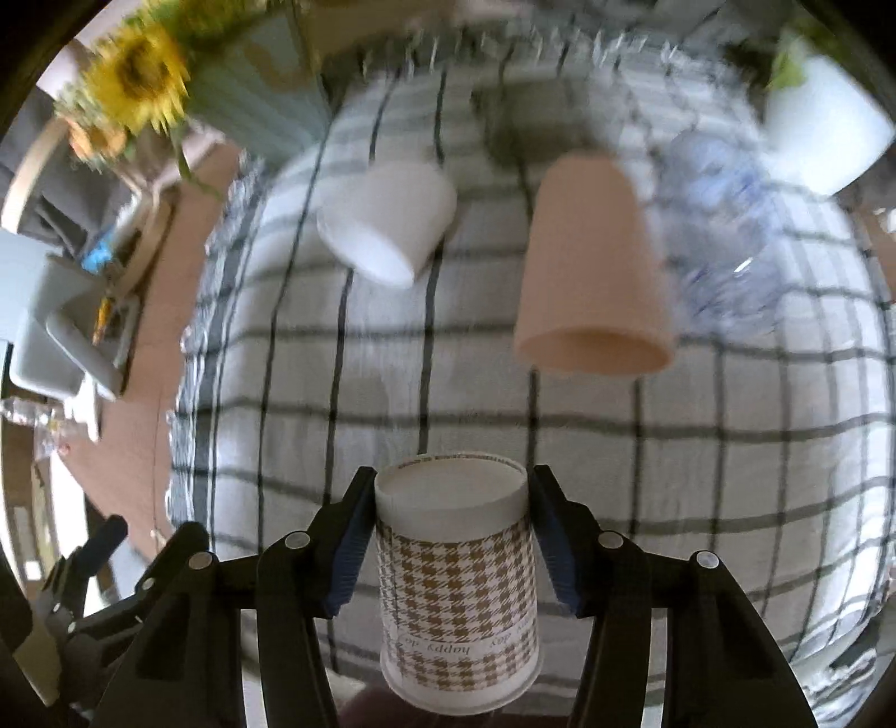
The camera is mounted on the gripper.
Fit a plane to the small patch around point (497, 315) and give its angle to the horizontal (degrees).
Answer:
0°
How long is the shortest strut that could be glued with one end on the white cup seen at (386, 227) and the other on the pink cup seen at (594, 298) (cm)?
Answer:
5 cm
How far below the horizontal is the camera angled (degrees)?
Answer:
70°
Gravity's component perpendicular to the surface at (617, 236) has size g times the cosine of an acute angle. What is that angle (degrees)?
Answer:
9°
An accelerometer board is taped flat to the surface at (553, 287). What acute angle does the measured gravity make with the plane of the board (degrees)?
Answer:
55°
